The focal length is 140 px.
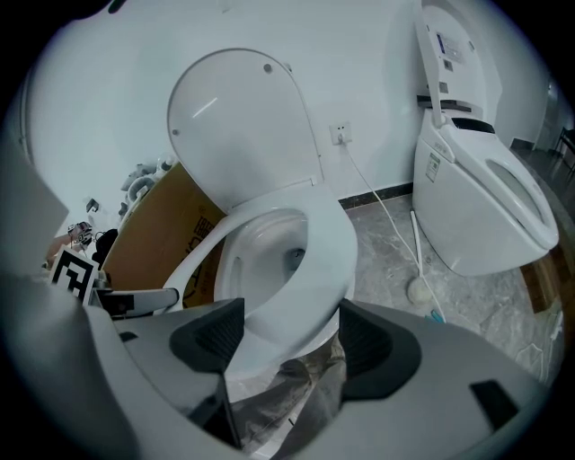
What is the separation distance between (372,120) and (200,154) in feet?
2.061

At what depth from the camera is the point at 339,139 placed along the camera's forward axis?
473 millimetres

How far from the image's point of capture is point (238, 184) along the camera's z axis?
1.229 feet

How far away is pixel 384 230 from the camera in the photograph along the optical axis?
2.030 ft

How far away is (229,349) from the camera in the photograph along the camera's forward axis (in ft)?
0.214

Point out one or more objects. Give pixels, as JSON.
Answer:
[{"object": "seat", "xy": [328, 261]}]

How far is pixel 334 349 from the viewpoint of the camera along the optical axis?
1.264ft

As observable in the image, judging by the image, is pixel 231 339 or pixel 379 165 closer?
pixel 231 339

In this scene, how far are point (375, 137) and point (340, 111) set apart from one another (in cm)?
20.0

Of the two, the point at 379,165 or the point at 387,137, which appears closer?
the point at 387,137

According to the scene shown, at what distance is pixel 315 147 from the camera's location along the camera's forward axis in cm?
29.1

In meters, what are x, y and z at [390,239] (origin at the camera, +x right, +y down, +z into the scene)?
(0.502, 0.033, 0.582)

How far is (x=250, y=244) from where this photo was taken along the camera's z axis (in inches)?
17.78

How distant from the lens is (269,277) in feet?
1.488

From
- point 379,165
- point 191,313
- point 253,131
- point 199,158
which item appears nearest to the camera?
point 191,313

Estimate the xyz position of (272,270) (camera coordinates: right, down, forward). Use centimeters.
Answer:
(-6.0, 13.7, 47.5)

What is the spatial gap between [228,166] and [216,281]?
31.0 centimetres

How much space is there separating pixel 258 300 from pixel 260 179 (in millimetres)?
353
